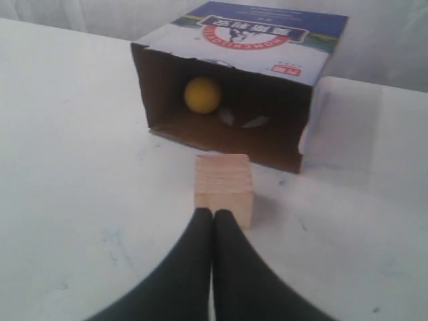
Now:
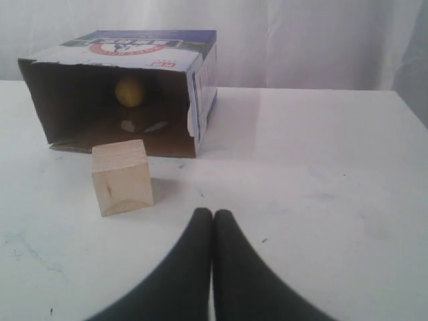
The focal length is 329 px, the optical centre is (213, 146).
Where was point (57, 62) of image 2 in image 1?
[170, 53]
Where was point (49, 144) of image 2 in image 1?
[149, 127]
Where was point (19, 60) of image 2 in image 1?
[132, 44]
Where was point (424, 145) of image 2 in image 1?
out of view
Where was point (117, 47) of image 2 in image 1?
[232, 34]
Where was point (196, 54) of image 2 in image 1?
[325, 56]
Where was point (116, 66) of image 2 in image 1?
[233, 67]
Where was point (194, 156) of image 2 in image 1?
[297, 172]
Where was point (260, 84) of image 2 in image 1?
[380, 77]
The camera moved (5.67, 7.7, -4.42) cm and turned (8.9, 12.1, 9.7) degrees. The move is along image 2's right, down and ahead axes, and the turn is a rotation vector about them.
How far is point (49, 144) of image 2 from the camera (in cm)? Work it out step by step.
In image 1: (149, 127)
Lens distortion: small
With the camera's turn undone = (149, 127) rotated by (-8.9, -12.1, -9.7) degrees = (74, 197)
Parallax in y = 197 - 144 = 53 px
Pixels from centre = 197 - 146 = 51 px
Depth = (focal length × move down - pixels from centre × move ahead) / parallax = (329 × 7.7 - 51 × (-4.42)) / 53 = (2533.3 - (-225.42)) / 53 = 2758.72 / 53 = 52.1 cm
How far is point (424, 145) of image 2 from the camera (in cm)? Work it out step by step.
In image 1: out of view, so can't triangulate
Estimated depth ≈ 49.8 cm
